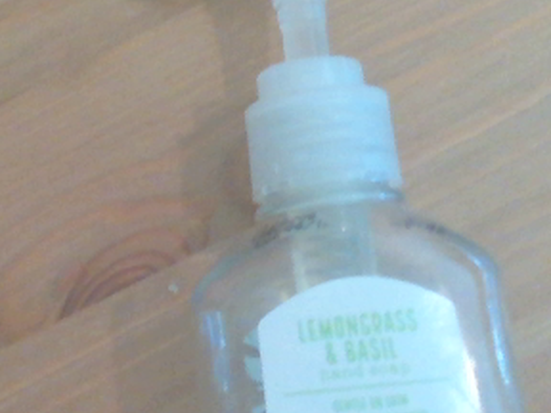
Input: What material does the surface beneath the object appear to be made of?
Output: The surface appears to be made of wood.
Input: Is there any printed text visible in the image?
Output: Yes, there is.
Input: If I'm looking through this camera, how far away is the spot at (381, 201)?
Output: Roughly 21.0 centimetres.
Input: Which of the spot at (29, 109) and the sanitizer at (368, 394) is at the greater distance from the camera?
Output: The farther one is the spot at (29, 109).
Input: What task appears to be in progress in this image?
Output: The camera appears to be viewing a pump bottle at close range, possibly in order to pick it up.
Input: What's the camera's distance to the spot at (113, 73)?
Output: 23.8 centimetres or so.
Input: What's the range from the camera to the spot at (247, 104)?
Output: 23.9 centimetres.
